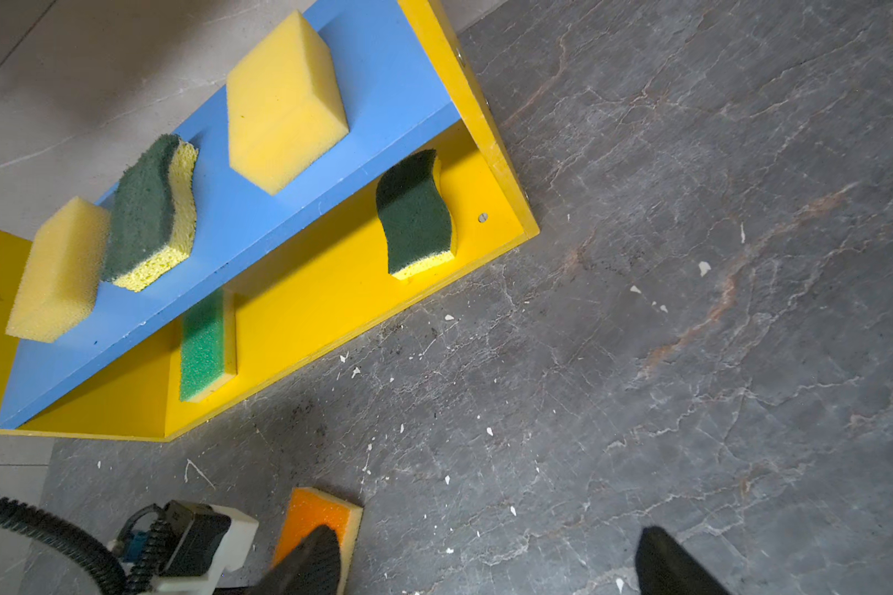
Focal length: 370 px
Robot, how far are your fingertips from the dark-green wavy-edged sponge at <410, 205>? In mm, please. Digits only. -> 313
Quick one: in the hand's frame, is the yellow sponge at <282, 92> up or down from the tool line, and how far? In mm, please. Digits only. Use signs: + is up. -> +107
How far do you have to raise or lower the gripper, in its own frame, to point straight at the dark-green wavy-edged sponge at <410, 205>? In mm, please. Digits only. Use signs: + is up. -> +28
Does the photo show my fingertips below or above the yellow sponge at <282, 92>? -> below
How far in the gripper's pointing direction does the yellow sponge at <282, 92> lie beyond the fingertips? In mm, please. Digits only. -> 203
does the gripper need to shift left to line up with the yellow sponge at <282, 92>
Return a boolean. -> true
